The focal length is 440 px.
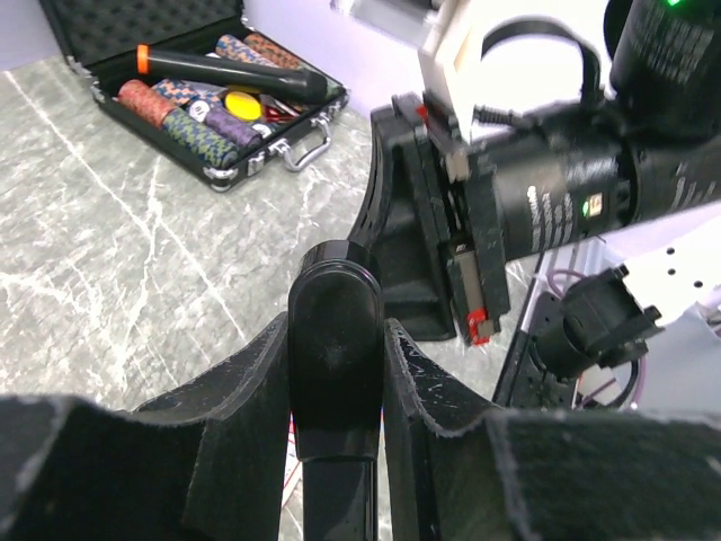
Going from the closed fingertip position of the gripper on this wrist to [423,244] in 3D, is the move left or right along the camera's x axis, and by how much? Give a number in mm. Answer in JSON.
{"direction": "right", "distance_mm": 33}

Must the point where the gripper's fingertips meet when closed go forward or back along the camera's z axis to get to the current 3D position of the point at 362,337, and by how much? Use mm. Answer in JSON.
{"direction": "back", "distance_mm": 27}

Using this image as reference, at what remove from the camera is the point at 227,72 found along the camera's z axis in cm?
57.1

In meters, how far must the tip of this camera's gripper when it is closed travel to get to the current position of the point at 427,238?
0.054

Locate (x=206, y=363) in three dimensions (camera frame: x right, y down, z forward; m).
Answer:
(-0.141, 0.083, 0.407)

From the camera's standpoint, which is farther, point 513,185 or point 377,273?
point 513,185

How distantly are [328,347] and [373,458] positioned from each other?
0.040 metres

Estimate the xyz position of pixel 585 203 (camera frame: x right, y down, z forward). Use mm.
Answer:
(88, -27, 171)

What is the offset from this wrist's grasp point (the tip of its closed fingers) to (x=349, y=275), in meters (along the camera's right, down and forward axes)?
(0.003, -0.017, -0.029)

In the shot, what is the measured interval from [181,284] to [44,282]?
0.392 ft

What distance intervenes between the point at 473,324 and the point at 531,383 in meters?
0.355

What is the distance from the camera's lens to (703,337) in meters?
0.666

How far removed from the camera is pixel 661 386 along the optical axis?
0.575m

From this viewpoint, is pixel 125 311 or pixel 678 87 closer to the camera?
pixel 678 87

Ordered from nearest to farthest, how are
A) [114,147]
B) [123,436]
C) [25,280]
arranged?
[123,436] → [25,280] → [114,147]

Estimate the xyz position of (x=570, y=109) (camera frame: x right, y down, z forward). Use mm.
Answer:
(86, -66, 177)

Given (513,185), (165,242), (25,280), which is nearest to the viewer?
(513,185)

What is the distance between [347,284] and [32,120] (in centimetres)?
57.0

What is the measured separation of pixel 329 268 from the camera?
122 millimetres

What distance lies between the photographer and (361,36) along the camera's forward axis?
2.210 ft

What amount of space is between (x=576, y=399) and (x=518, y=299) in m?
0.140

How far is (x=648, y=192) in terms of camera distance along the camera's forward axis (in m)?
0.169

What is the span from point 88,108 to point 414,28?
21.50 inches

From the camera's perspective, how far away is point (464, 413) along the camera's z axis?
0.073 m

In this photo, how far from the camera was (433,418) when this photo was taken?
70mm

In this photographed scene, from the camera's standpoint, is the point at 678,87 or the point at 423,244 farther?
the point at 423,244

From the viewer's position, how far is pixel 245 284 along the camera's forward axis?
1.535 feet
